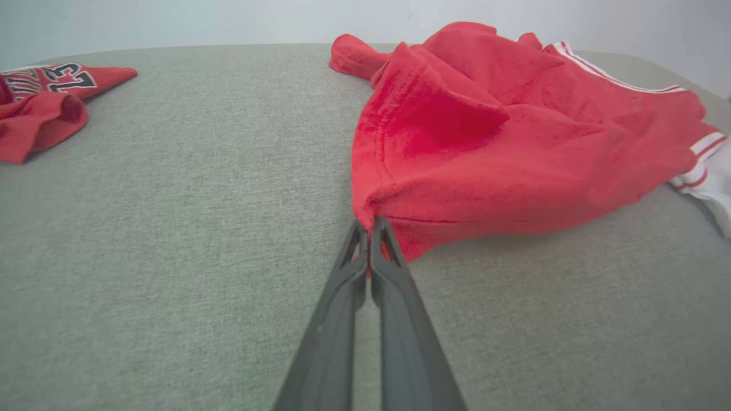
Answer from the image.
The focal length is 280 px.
> Relative to the camera, is the point at <597, 261> farther off than the point at <167, 318>?
Yes
> How far does the camera sit from the point at <167, 97>? Use inches. Leave out the unit.
9.0
> What's the z-distance of the point at <138, 36> from the camera? Use inches. Leave out the unit.
17.4
> Looking at this photo, what's the depth of the point at <272, 260>? Use inches. Leave out the unit.
5.7
> What distance is the point at <219, 158> from the camera at? Use inches. Leave out the unit.
7.2
> Under 4 inches from the camera, the point at <343, 198>?
No
